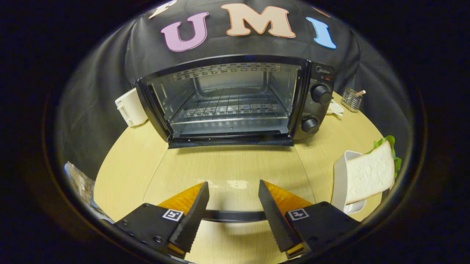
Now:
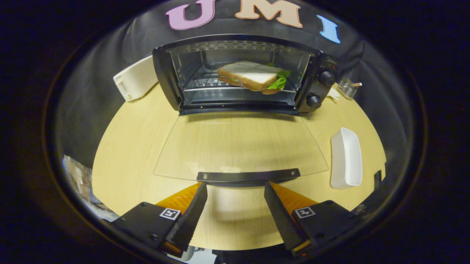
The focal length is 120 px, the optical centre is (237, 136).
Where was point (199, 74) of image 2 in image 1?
[193, 102]
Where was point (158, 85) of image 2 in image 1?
hidden
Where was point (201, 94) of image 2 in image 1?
[190, 125]
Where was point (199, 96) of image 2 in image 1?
[189, 127]
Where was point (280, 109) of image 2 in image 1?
[272, 139]
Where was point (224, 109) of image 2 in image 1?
[212, 142]
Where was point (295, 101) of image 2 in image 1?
[288, 128]
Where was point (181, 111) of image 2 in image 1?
[170, 144]
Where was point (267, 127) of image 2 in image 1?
[257, 160]
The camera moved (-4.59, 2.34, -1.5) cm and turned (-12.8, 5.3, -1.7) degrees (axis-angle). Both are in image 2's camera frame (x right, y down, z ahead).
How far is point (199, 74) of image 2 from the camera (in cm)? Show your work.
Same point in image 1: (193, 102)
Lens distortion: too large to triangulate
Depth by eye ≈ 29.1 cm
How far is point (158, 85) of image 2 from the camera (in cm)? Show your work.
Same point in image 1: hidden, so can't triangulate
Depth by eye ≈ 39.6 cm
